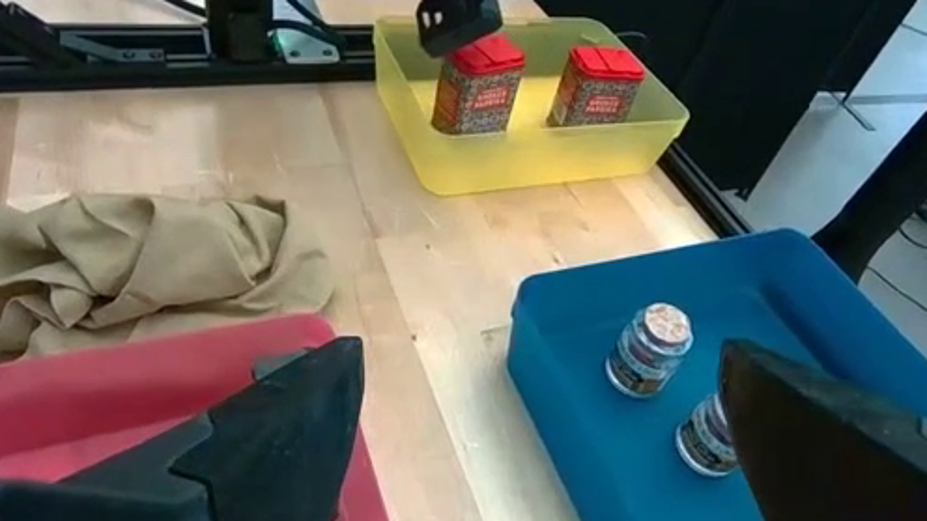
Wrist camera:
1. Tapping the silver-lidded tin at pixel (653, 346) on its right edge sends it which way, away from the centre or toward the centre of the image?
toward the centre
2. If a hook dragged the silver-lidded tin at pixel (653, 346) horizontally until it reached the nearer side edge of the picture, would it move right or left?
right
